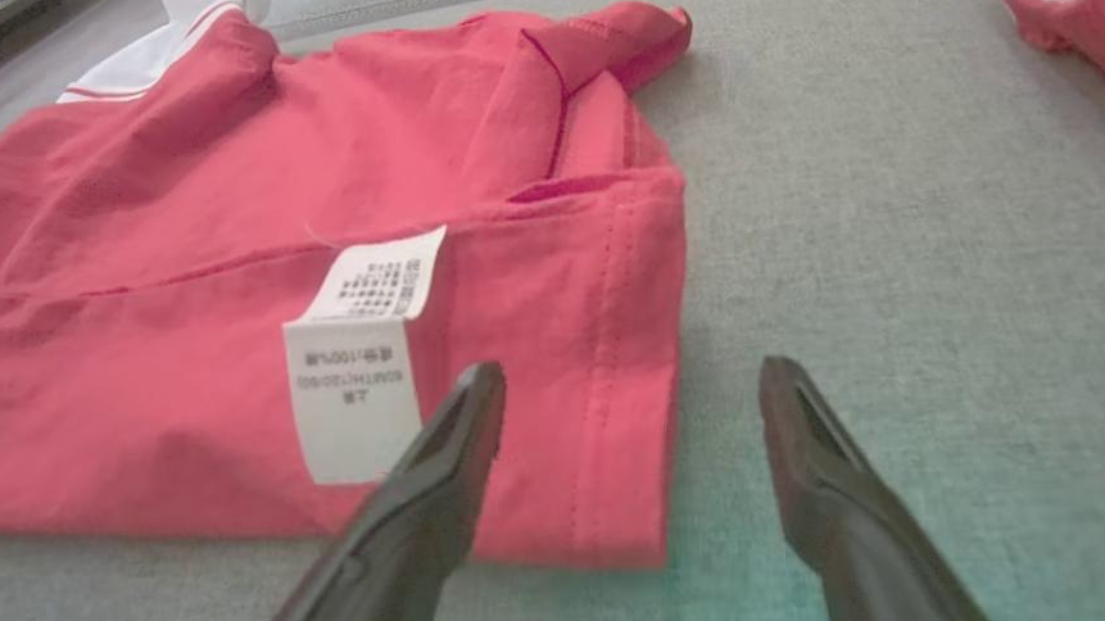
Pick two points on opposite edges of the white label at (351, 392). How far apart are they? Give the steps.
Physical size ~ 5.3 cm
Edges: (340, 484), (369, 244)
Apparent size = sqrt((369 - 340)**2 + (484 - 244)**2) = 242 px
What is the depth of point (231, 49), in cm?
29.3
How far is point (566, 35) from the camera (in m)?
0.210
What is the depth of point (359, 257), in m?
0.143
